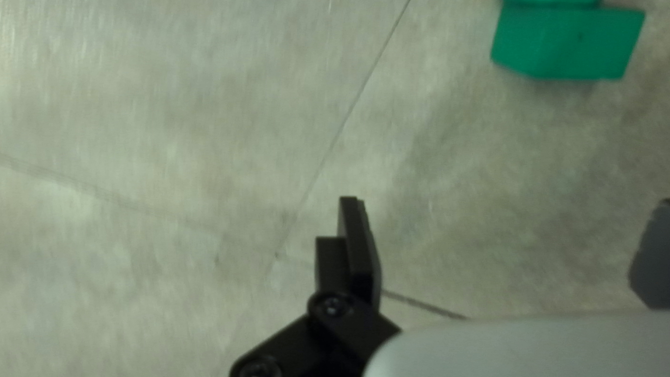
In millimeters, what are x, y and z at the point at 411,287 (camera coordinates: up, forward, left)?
(-57, 292, -44)

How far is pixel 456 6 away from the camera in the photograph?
225 mm

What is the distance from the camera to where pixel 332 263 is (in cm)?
12.8

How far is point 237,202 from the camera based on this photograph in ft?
0.819

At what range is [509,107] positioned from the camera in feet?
0.823

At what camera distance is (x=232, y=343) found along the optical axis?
0.291 metres

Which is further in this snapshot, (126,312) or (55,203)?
(126,312)

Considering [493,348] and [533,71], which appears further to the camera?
[533,71]

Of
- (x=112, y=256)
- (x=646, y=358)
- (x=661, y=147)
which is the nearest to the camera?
(x=646, y=358)

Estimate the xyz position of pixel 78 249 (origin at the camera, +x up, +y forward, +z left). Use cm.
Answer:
(-3.1, 24.7, 13.2)

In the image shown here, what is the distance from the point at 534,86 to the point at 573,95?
21 mm

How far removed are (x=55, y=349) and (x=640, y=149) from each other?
0.338 metres

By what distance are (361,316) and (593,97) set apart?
20.7 centimetres

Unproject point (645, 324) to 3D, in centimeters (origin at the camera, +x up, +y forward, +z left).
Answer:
(-2.2, 8.4, -5.0)

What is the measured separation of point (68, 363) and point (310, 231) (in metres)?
0.164

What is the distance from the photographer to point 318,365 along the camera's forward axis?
9.9 centimetres

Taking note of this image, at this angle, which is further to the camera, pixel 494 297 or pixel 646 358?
pixel 494 297

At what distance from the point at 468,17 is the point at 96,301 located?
0.236 metres

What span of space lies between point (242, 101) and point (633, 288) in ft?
0.542

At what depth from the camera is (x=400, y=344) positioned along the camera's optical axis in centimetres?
8.0

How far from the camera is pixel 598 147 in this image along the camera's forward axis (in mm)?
269

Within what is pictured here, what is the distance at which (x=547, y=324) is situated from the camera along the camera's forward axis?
8.3 centimetres

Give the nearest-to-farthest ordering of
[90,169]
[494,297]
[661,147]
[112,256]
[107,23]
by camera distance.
[107,23] → [90,169] → [112,256] → [661,147] → [494,297]
